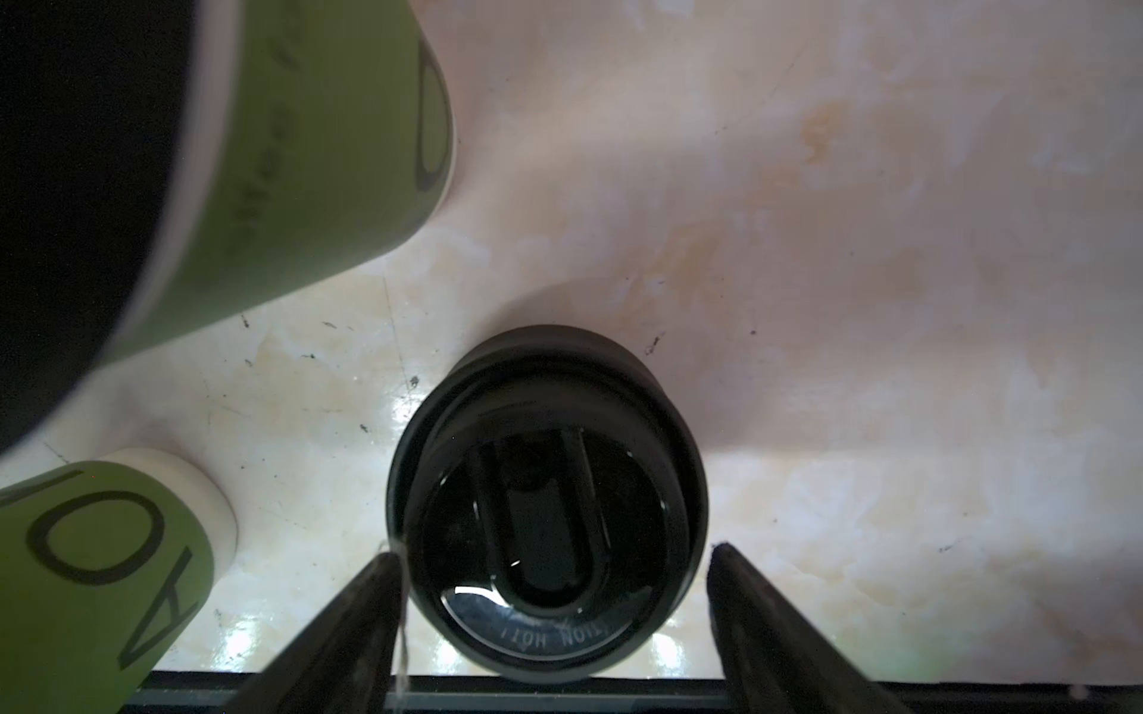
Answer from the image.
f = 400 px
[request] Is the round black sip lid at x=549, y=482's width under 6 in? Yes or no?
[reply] yes
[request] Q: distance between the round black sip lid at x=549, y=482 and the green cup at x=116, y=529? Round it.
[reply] approximately 5 in
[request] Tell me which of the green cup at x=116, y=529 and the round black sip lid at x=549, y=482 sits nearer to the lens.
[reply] the round black sip lid
